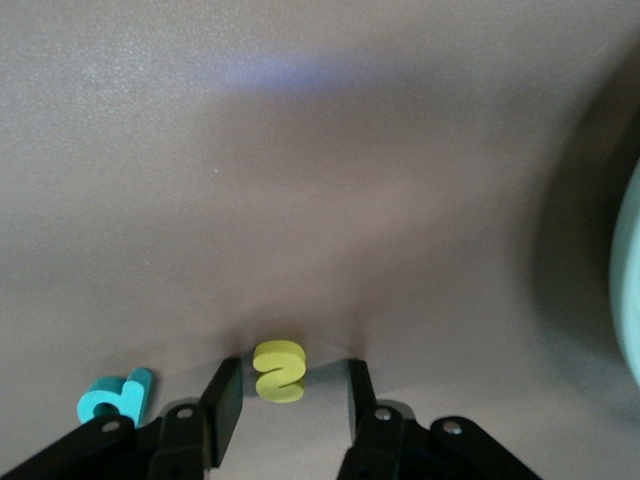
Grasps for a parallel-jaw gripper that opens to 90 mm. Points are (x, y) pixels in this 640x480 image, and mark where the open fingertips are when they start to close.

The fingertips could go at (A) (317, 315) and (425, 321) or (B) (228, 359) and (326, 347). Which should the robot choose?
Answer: B

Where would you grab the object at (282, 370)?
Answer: [[228, 369], [332, 367]]

